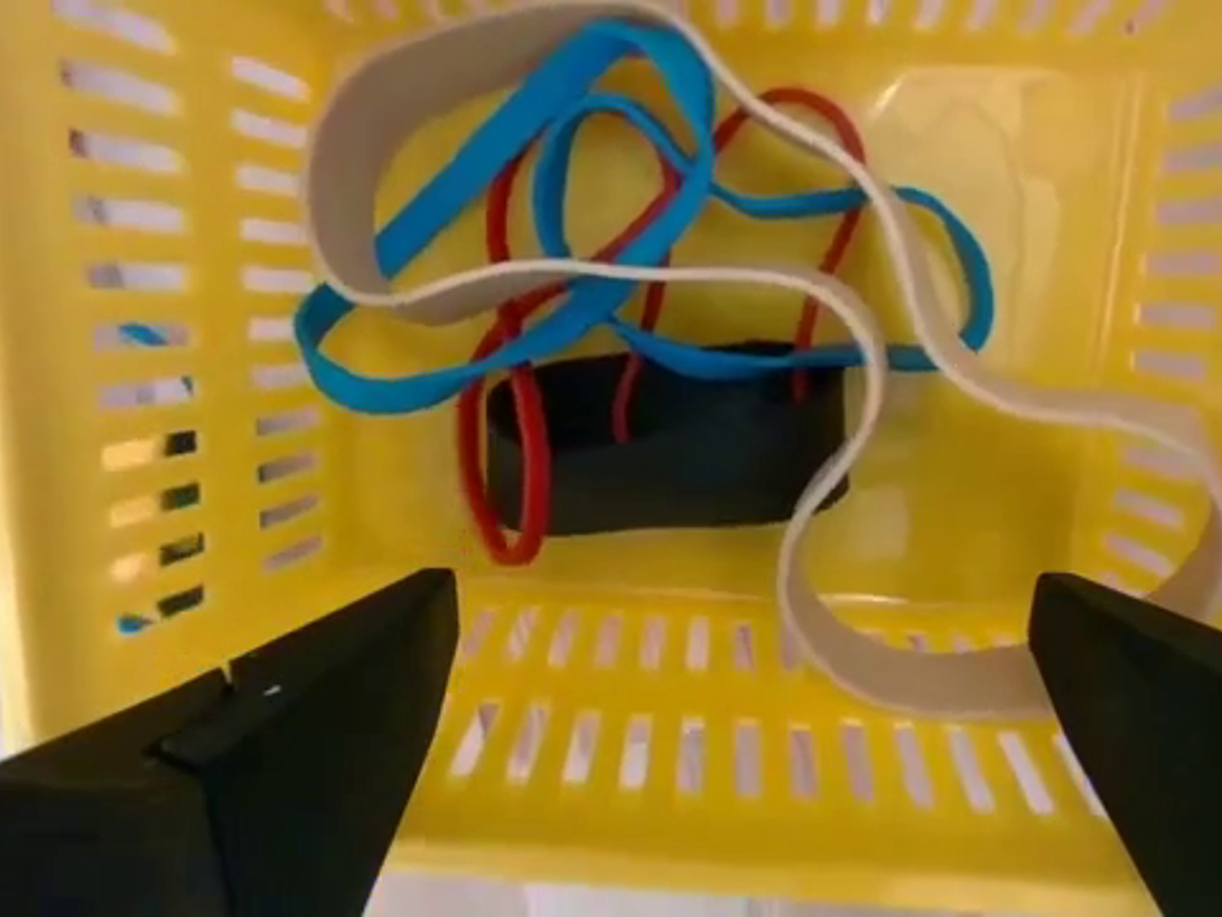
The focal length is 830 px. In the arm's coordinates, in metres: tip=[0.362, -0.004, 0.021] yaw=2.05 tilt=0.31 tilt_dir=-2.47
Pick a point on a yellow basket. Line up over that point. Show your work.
Yellow basket: at (1197, 156)
Spot straight below the gripper: (741, 547)
Error right in the picture ≈ 0.072 m
Error up in the picture ≈ 0.066 m
Picture right, in the arm's axes = (cos(yaw), sin(yaw)) = (cos(2.05), sin(2.05)) = (-0.461, 0.887)
Picture up, in the arm's axes = (-sin(yaw), cos(yaw)) = (-0.887, -0.461)
Move = error right × picture right + error up × picture up = 0.072 × (-0.461, 0.887) + 0.066 × (-0.887, -0.461) = (-0.092, 0.033) m
Goal = tip + move = (0.362, -0.004) + (-0.092, 0.033) = (0.270, 0.029) m
Distance to move = √((-0.092)² + 0.033²) = 0.098 m
Lined up before moving (within 0.02 m)? 0.098 ≥ 0.02, so no
